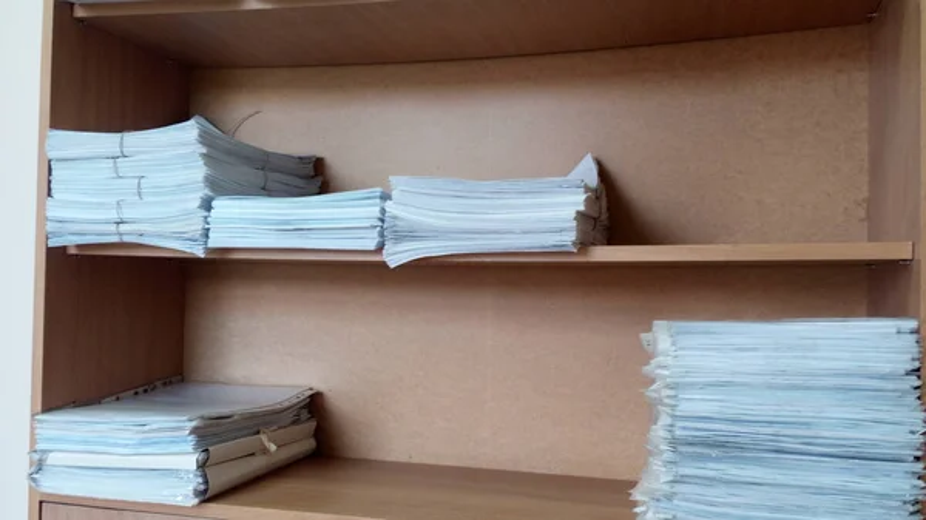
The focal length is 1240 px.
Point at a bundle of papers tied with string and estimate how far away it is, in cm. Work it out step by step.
Location: (172, 442)
Edge pixels: (36, 460), (314, 423)
Apparent size = √((314 - 36)² + (460 - 423)²) = 280 px
True size ≈ 33.9 cm
Distance from the camera = focal length × true size / apparent size = 1240 × 33.9 / 280 = 150.1 cm
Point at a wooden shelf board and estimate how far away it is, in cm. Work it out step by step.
Location: (587, 255)
Edge pixels: (68, 249), (908, 255)
Apparent size = √((908 - 68)² + (255 - 249)²) = 840 px
True size ≈ 91.5 cm
Distance from the camera = focal length × true size / apparent size = 1240 × 91.5 / 840 = 135.1 cm
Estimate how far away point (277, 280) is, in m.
1.79
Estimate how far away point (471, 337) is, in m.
1.70
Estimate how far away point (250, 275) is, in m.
1.80
